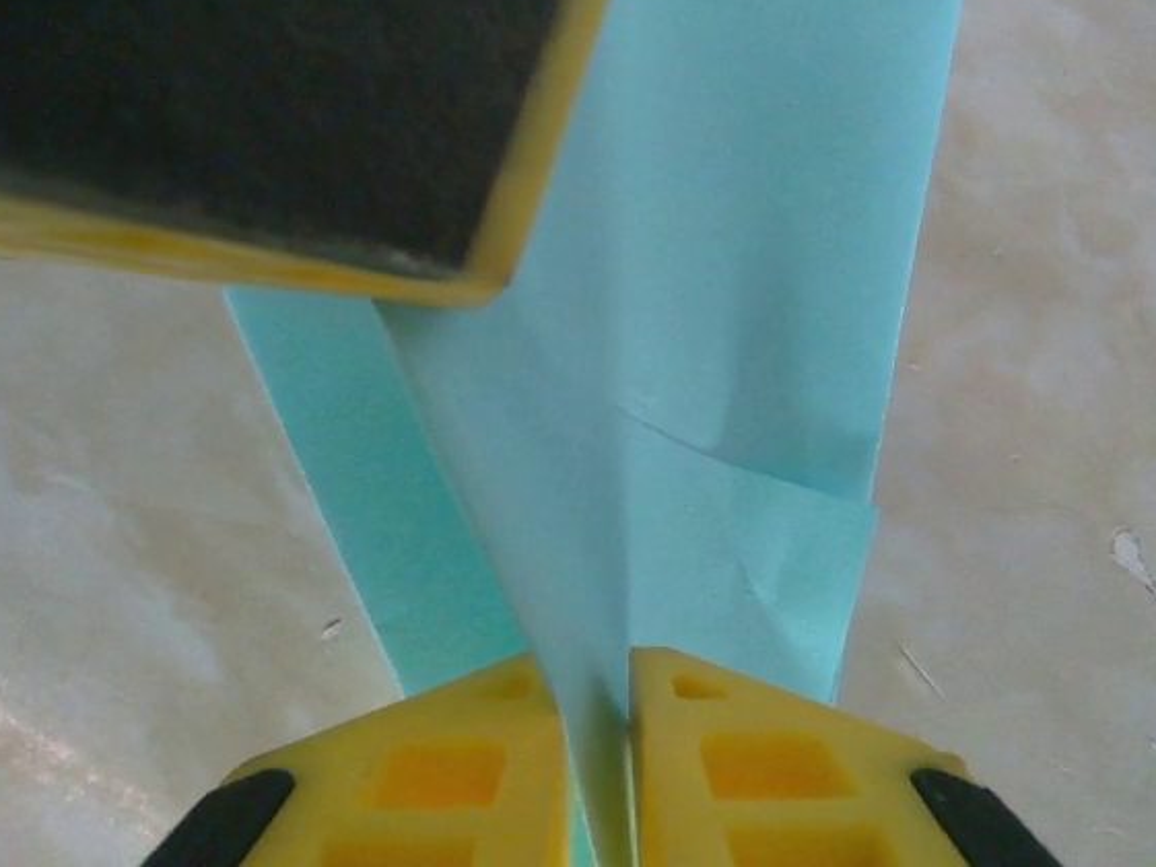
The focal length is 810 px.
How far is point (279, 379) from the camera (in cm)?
11.3
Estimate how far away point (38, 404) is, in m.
0.11
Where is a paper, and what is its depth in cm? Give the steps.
Location: (654, 423)
Endpoints: (384, 639), (943, 91)
Size in pixels = sqrt((943 - 384)^2 + (639 - 91)^2) = 783 px
Real size ≈ 12.7 cm
Depth = focal length * real size / size in pixels = 810 * 12.7 / 783 = 13.1 cm
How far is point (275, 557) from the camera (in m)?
0.11
